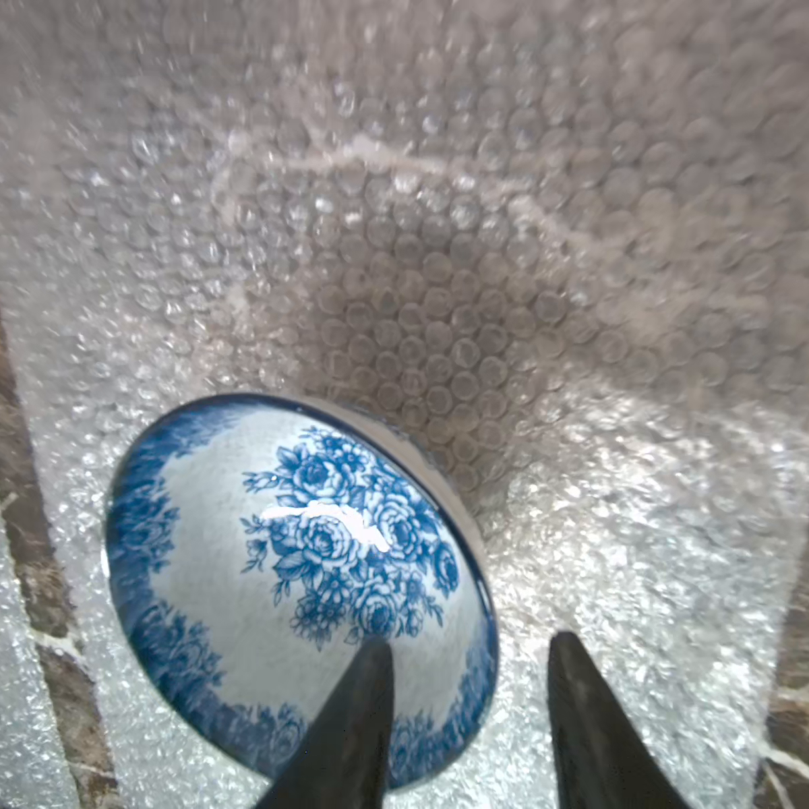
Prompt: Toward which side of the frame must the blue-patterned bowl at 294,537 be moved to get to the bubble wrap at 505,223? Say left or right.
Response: right

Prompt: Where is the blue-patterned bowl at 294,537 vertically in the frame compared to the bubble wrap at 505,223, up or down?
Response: down

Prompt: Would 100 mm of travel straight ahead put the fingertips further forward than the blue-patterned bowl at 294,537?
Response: yes

